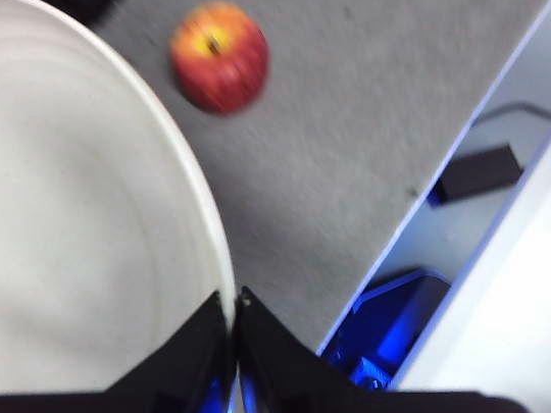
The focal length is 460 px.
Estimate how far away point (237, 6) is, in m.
0.40
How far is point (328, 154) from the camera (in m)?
0.35
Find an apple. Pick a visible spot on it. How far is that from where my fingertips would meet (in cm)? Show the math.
Where the fingertips would meet: at (236, 321), depth ≈ 12.3 cm
Apple: at (219, 57), depth ≈ 34.2 cm
Ahead = object depth - fingertip depth = 34.2 - 12.3 = 21.9 cm
Right of the fingertips ≈ -1.0 cm
Down from the fingertips ≈ -14.2 cm
Total distance = √(ahead² + right² + down²) = √(21.9² + (-1.0)² + (-14.2)²) = 26.1 cm
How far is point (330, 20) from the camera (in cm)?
39.1
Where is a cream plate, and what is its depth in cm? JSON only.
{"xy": [41, 229], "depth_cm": 18.5}
